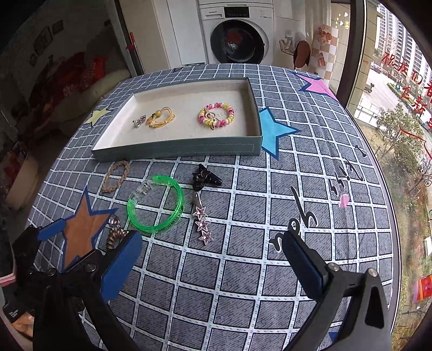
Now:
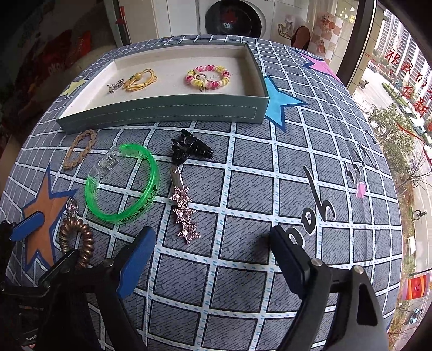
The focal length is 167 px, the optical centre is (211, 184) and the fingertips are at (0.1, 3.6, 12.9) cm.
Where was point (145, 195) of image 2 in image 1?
[175, 213]
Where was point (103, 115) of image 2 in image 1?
[134, 150]
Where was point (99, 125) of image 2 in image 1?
[130, 157]
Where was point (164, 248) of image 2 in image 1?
[189, 248]
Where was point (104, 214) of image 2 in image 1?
[143, 226]
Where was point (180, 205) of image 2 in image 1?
[199, 219]
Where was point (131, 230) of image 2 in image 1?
[164, 237]
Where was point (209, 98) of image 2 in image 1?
[218, 139]
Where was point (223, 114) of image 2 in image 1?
[229, 150]
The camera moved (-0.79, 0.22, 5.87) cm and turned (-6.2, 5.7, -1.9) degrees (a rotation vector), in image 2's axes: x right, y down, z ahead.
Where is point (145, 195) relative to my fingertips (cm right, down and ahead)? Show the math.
Same point in image 1: (175, 213)
Lens distortion: too large to triangulate
Estimated depth ≈ 11.9 cm
Right of the camera ≈ -5.0 cm
Down from the camera ≈ 0.8 cm
From the fingertips = (right, down, depth) - fingertips = (-5.0, 0.8, 11.9) - (0.1, 3.6, 12.9) = (-5.1, -2.8, -1.0) cm
Between the fingers? no
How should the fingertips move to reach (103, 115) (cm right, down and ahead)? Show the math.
Same point in image 1: (134, 150)
Lens distortion: too large to triangulate
Estimated depth ≈ 15.5 cm
Right of the camera ≈ -12.9 cm
Down from the camera ≈ -8.3 cm
From the fingertips = (right, down, depth) - fingertips = (-12.9, -8.3, 15.5) - (0.1, 3.6, 12.9) = (-13.0, -11.9, 2.6) cm
Between the fingers? no
